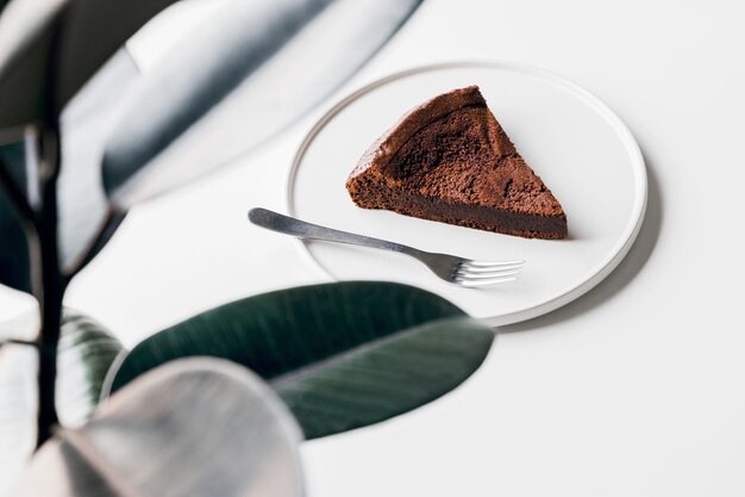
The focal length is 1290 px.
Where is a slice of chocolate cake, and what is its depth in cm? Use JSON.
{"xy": [456, 172], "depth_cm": 90.4}
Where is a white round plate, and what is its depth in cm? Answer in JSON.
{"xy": [544, 144], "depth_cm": 89.1}
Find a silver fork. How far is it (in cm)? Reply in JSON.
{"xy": [430, 260], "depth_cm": 82.7}
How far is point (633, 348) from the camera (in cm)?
76.7
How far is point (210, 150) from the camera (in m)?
0.516
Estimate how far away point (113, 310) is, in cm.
84.5
